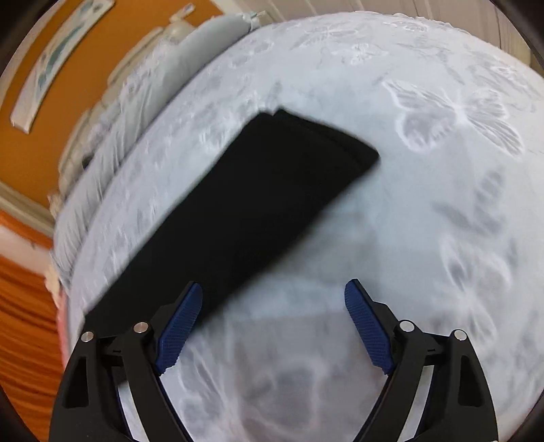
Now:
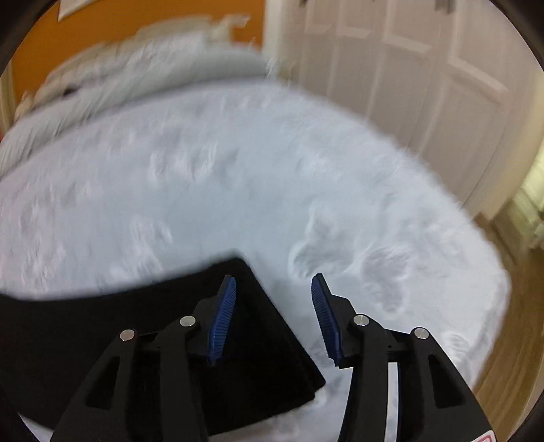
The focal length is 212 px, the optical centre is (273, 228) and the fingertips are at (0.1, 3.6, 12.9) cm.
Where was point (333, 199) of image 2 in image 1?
[399, 72]
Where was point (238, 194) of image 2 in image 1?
[308, 109]
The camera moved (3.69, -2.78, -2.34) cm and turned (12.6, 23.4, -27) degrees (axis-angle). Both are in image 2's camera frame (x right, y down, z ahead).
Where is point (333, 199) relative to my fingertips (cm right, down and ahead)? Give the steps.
In image 1: (399, 72)
Lens distortion: too large to triangulate
Depth ≈ 24.5 cm
Right of the camera ≈ 7.2 cm
Down from the camera ≈ -3.6 cm
From the fingertips = (right, down, depth) - fingertips = (7.2, -3.6, 24.5) - (0.1, 3.6, 12.9) = (7.1, -7.2, 11.6) cm
Between the fingers? no
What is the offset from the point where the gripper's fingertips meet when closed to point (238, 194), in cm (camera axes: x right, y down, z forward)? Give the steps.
In image 1: (308, 109)
Lens distortion: too large to triangulate
Depth ≈ 24.0 cm
Right of the camera ≈ -4.0 cm
Down from the camera ≈ -4.0 cm
From the fingertips = (right, down, depth) - fingertips = (-4.0, -4.0, 24.0) - (0.1, 3.6, 12.9) = (-4.1, -7.6, 11.1) cm
Between the fingers? no
